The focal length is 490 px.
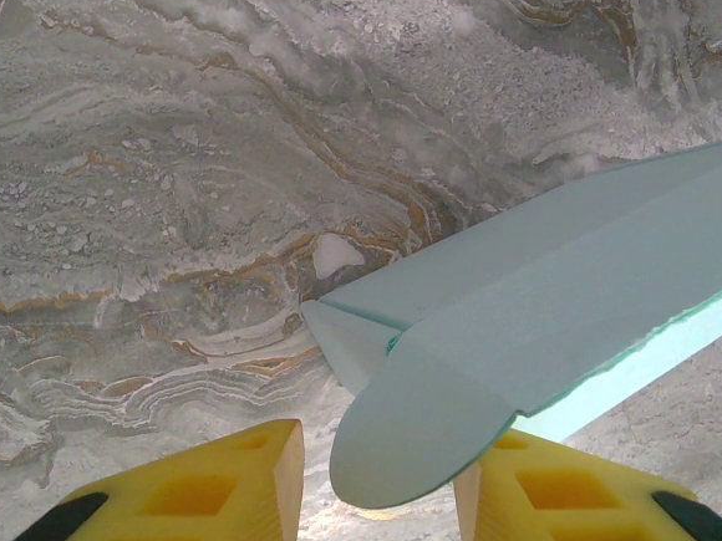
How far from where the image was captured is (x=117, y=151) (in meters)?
0.186

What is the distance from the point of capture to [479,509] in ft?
0.234

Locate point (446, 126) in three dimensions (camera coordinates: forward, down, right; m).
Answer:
(0.223, -0.067, 0.039)

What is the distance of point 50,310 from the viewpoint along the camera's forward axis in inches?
7.00

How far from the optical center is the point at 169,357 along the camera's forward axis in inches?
7.41

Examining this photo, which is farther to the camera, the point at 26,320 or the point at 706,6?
the point at 706,6

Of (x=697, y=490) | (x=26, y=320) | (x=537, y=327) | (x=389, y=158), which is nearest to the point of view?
(x=537, y=327)

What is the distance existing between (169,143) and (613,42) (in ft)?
0.746

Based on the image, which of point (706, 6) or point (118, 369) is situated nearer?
point (118, 369)

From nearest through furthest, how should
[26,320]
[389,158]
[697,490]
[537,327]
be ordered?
1. [537,327]
2. [26,320]
3. [389,158]
4. [697,490]

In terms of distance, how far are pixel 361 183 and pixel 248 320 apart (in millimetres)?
75

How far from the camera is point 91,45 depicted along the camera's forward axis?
0.184 metres

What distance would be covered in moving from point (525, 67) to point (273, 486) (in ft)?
0.757

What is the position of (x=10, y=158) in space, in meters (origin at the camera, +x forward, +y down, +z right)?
(0.176, -0.040, -0.126)

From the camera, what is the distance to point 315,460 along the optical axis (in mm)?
202

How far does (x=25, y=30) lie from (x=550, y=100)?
0.742ft

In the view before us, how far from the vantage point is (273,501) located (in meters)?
0.071

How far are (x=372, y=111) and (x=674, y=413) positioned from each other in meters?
0.220

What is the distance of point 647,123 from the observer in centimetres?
25.6

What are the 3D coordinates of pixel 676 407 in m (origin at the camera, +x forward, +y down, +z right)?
(0.254, 0.072, 0.167)

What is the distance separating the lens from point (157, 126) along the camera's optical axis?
0.190 meters

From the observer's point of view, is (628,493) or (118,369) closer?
(628,493)

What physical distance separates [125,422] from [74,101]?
0.122 metres
